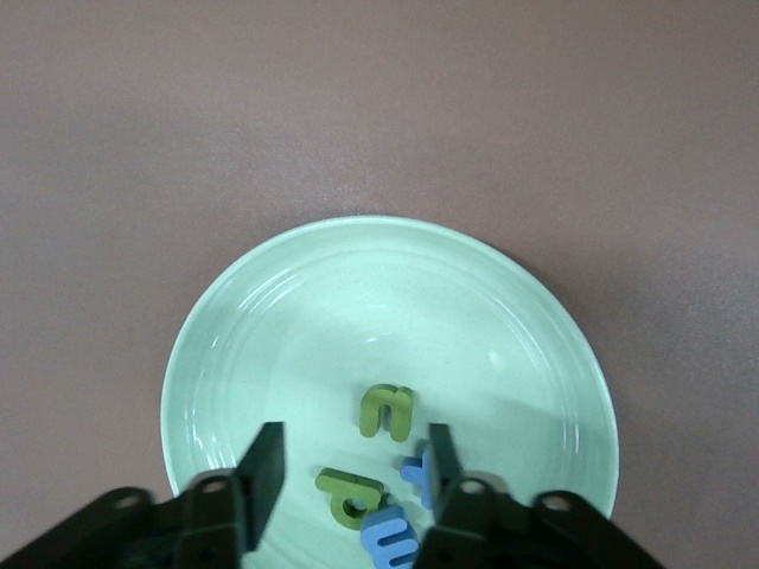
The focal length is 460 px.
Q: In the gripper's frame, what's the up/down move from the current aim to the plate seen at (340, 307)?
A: 0.049 m up
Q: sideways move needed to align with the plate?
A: 0.010 m to the left
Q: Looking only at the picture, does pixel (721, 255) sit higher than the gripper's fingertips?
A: yes
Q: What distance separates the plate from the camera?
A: 0.215 m
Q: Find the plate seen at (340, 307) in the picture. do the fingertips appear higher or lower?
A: lower
